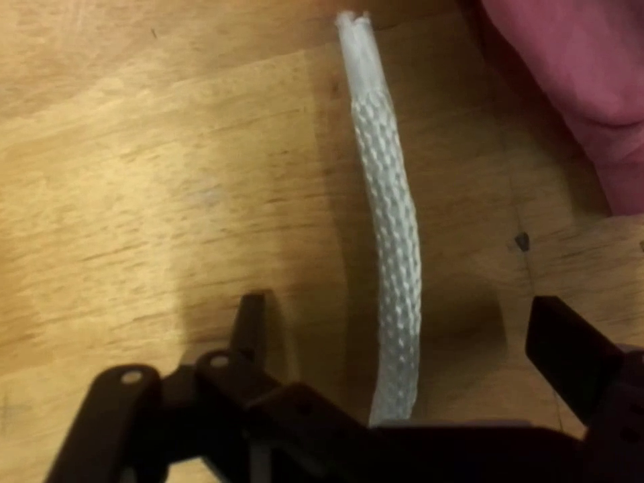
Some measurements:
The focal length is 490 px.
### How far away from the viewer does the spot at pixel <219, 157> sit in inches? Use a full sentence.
The distance from the camera to the spot at pixel <219, 157> comes out to 6.2in.

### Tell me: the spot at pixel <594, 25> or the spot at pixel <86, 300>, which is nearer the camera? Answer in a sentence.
Between the spot at pixel <594, 25> and the spot at pixel <86, 300>, the one closer to the camera is the spot at pixel <594, 25>.

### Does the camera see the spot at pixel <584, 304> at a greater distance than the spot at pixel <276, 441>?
Yes

